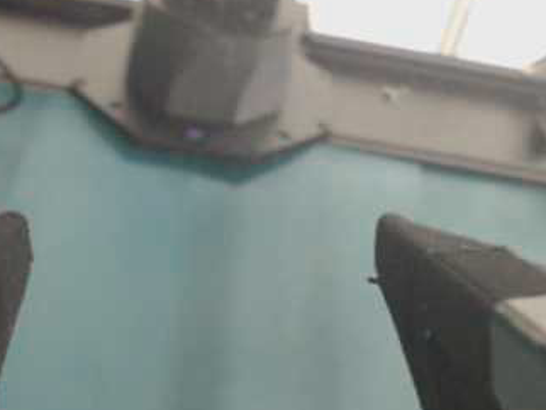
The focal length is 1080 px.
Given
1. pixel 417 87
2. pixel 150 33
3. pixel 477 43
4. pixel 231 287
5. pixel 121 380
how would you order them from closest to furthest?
pixel 121 380 → pixel 231 287 → pixel 150 33 → pixel 417 87 → pixel 477 43

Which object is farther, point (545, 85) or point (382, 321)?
point (545, 85)

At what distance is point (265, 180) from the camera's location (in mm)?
770

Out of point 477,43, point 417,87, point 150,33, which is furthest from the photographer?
point 477,43

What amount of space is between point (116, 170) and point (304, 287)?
161mm

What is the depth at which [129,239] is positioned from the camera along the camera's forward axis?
686 mm

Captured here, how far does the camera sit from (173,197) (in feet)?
2.403

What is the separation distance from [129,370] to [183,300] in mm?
68

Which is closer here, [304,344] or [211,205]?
[304,344]

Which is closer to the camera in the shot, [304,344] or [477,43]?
[304,344]

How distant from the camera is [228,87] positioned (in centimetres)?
76.7

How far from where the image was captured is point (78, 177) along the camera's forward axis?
730 millimetres

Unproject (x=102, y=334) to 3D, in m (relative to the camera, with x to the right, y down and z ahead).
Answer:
(-0.097, 0.074, 0.613)

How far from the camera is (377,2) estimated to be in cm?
146.0

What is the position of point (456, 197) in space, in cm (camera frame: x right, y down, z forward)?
(13.6, -0.6, 80.5)

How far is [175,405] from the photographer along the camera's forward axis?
1.907 ft

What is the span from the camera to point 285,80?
0.807 meters

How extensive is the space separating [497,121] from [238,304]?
0.354 m

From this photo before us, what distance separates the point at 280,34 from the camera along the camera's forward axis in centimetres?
76.3

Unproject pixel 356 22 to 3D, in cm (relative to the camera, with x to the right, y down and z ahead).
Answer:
(11.5, -24.9, 148.0)

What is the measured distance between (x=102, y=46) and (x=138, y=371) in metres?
0.329

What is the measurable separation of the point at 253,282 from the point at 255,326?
4.0 cm

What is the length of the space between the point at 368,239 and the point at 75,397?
0.250m
